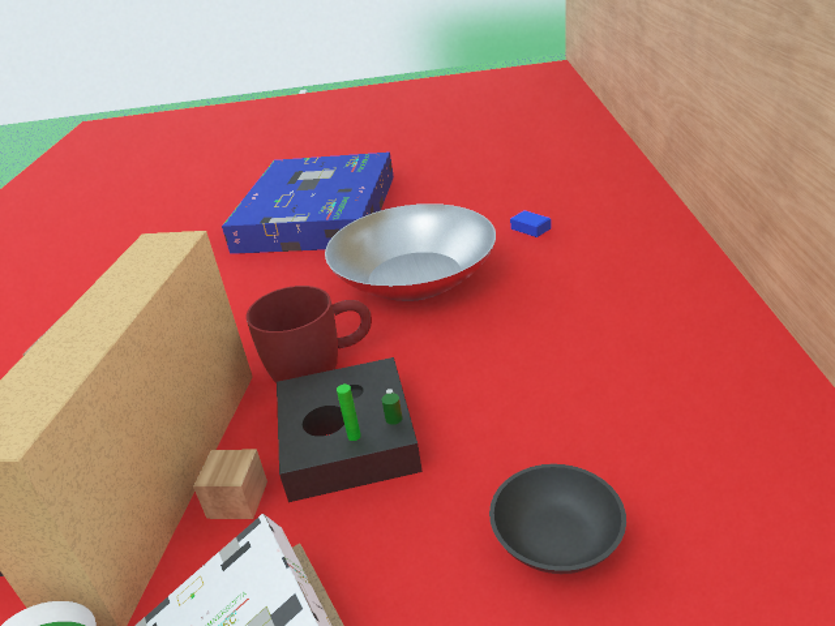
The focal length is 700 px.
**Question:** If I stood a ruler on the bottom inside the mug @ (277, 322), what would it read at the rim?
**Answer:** 6.1 centimetres

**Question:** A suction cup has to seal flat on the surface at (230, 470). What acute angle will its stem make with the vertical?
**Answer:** 0°

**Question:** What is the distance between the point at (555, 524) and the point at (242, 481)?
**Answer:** 21.2 centimetres

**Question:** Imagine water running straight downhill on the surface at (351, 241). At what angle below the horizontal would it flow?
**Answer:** 51°

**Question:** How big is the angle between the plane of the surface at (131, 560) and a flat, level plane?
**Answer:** 90°

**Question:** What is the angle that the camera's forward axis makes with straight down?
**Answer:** 57°

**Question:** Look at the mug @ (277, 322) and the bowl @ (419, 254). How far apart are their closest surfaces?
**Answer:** 3.3 centimetres

